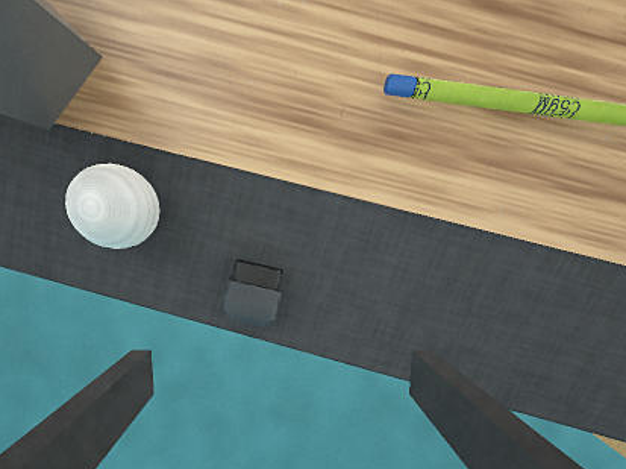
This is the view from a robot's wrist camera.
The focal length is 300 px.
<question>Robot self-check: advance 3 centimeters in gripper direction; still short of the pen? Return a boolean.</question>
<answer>True</answer>
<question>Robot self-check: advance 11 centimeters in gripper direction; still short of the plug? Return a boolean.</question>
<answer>False</answer>
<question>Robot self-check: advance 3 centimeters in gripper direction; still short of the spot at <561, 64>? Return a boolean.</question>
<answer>True</answer>
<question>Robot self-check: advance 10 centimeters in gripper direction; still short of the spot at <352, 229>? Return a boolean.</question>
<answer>False</answer>
